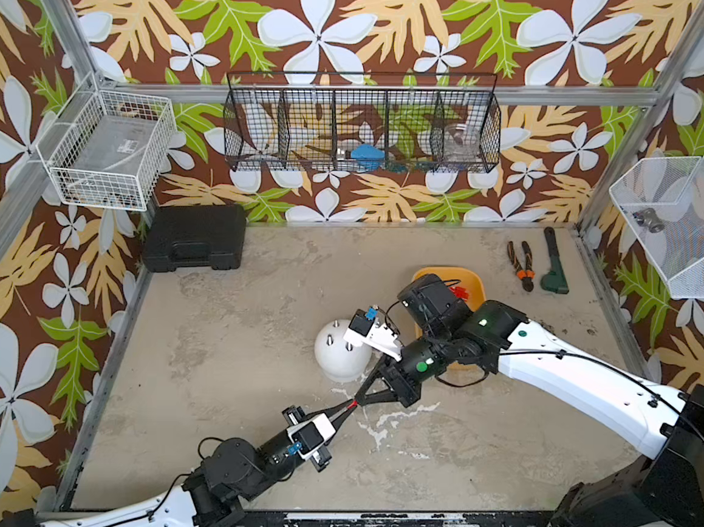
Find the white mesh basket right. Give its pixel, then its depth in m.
(670, 203), 0.916 m
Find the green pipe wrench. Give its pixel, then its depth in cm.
(555, 280), 110.2 cm
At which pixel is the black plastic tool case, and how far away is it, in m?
(200, 236), 1.206 m
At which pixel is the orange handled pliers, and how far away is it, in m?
(526, 275), 1.110 m
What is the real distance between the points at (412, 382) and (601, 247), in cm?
85.0
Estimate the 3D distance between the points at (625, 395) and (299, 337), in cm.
68.2
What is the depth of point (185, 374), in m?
0.957
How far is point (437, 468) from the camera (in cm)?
83.7
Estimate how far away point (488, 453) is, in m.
0.853
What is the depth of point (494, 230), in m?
1.232
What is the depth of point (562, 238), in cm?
121.6
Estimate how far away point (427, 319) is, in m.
0.618
